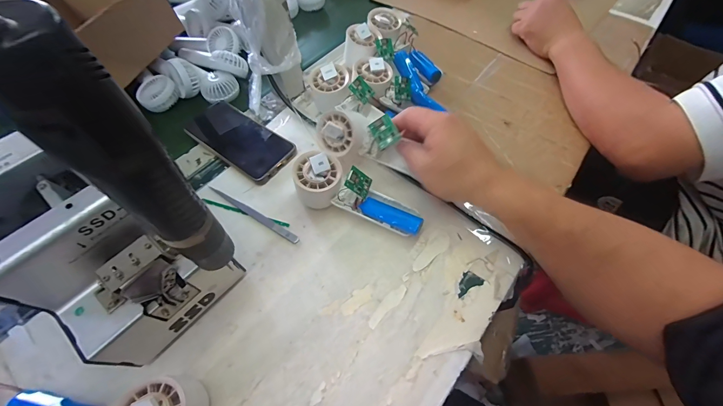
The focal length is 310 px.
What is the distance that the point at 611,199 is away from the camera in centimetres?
56.5

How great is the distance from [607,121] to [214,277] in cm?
52.5

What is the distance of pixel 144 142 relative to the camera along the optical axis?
15.1cm

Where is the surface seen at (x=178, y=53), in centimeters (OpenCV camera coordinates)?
(-32.2, -26.4, 54.0)

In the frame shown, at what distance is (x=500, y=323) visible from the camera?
79.3 cm

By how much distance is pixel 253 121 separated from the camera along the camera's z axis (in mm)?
459

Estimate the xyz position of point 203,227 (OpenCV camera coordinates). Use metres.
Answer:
(-0.110, 0.017, 0.213)

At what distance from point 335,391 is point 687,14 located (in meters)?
1.391

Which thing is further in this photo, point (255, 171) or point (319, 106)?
point (319, 106)

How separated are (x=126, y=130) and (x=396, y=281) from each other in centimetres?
28.0

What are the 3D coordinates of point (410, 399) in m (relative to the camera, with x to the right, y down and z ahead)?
(0.047, 0.185, 0.289)

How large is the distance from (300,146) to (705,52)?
3.927ft

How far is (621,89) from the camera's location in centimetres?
41.1

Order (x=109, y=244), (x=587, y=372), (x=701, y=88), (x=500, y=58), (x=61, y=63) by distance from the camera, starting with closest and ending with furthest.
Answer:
(x=61, y=63), (x=109, y=244), (x=701, y=88), (x=500, y=58), (x=587, y=372)

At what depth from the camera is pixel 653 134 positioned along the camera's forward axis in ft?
1.214

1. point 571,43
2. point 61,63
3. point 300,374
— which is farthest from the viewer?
point 571,43

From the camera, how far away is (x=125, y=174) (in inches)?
6.04

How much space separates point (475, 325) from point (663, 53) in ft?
3.756

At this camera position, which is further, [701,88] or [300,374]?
[701,88]

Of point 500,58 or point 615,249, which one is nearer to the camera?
point 615,249

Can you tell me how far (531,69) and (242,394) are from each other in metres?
0.624

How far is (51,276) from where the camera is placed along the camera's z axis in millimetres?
242

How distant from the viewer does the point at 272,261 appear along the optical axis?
359 millimetres
